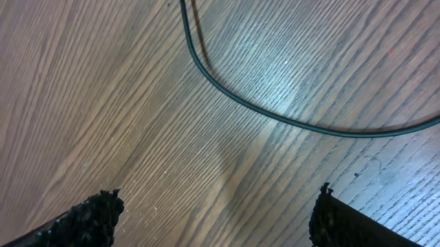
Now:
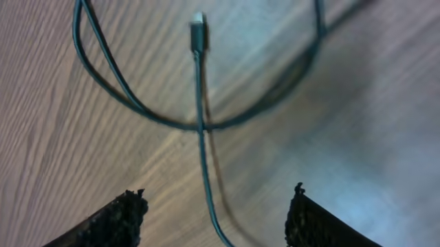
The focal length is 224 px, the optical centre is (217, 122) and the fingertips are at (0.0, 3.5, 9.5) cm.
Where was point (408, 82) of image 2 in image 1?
out of view
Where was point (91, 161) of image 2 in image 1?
[92, 49]
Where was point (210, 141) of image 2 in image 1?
out of view
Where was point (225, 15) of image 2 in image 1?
out of view
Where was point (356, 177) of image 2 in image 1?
out of view
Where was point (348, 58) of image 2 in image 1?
out of view
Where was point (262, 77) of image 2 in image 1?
out of view
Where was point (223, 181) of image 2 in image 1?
[202, 29]
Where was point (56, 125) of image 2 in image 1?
[66, 24]
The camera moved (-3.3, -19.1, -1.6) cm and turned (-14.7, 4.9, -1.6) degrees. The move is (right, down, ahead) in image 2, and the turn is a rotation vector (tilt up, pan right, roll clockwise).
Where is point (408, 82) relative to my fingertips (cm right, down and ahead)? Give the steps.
Match in image 1: out of view, so can't triangulate
Depth by eye ≈ 14.2 cm
Right of the camera = (x - centre x) · depth / focal length = (408 - 217) · 14.2 / 224 = 12.1 cm
Down from the camera = (y - centre y) · depth / focal length = (82 - 122) · 14.2 / 224 = -2.5 cm
Offset = (right, down, depth) - fingertips = (12.1, -2.5, 14.2) - (0.0, 3.5, 9.5) = (12.1, -6.0, 4.7) cm
Would the fingertips close on that exact spot? no
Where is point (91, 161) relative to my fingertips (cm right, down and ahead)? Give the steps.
Match in image 1: (92, 49)
Lens distortion: small
Without the rotation = (92, 49) rotated by (14.7, -4.9, 1.6) degrees = (49, -34)
Parallax in y = -34 - 161 = -195 px
Pixels from centre = -34 - 122 = -156 px
Depth = (focal length · move down - pixels from centre · move ahead) / parallax = (224 · (-19.1) - (-156) · (-1.6)) / (-195) = (-4278.4 - 249.6) / (-195) = -4528 / (-195) = 23.2 cm
Right of the camera ≈ -13.2 cm
Down from the camera ≈ 4.1 cm
Offset = (right, down, depth) - fingertips = (-13.2, 4.1, 23.2) - (0.0, 3.5, 9.5) = (-13.2, 0.6, 13.7) cm
Would the fingertips close on that exact spot? no
